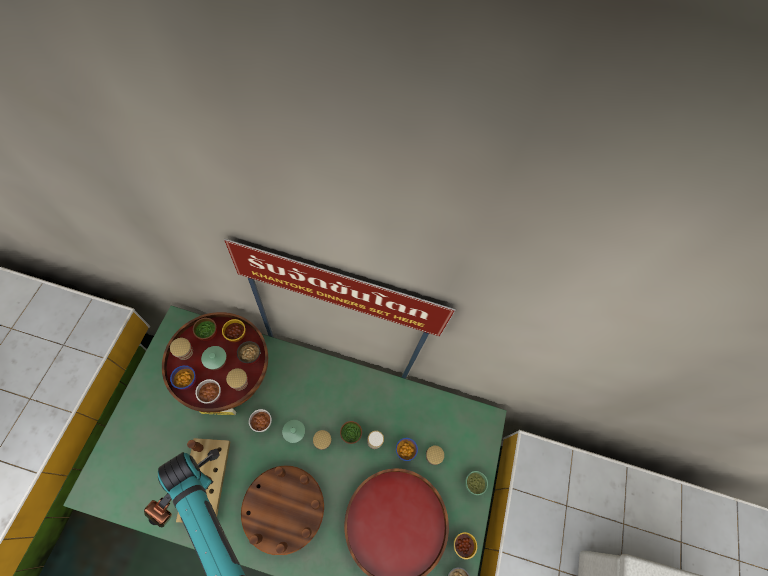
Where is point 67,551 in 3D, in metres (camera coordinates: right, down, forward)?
(-1.397, 1.163, 2.132)

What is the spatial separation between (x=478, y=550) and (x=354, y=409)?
2.061ft

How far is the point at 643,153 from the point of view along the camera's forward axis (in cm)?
66.9

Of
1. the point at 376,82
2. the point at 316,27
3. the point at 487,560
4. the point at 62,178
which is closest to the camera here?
the point at 316,27

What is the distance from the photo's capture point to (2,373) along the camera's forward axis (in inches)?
65.41

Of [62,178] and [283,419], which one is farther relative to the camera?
[283,419]

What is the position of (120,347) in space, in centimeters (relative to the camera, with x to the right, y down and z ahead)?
(-97.8, 22.1, 179.3)

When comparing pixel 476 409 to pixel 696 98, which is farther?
pixel 476 409

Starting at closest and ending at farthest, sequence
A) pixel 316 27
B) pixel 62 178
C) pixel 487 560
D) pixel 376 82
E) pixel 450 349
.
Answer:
pixel 316 27 < pixel 376 82 < pixel 62 178 < pixel 450 349 < pixel 487 560

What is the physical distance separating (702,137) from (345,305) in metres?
0.963

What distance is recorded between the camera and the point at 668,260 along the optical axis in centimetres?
85.2

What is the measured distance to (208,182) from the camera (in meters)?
1.062

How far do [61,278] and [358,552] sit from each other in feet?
5.516

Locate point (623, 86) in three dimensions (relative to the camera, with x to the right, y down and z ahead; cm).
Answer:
(29.3, -24.7, 59.2)

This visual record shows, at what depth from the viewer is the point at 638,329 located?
42.82 inches

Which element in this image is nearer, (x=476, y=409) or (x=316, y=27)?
(x=316, y=27)

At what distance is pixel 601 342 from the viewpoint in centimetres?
119.3

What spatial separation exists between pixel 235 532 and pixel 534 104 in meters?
1.557

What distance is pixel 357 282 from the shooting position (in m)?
1.238

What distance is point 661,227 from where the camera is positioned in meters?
0.785

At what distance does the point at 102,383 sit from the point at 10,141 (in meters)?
0.922

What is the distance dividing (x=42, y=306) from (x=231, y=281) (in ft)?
2.631

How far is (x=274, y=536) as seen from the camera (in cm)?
155.7
